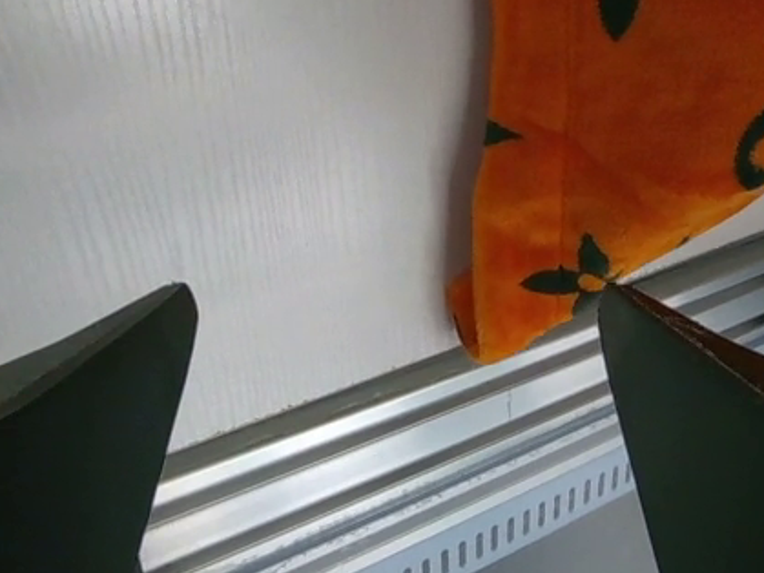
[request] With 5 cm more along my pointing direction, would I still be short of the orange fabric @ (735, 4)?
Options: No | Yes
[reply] Yes
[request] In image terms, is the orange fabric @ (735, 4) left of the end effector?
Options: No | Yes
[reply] No
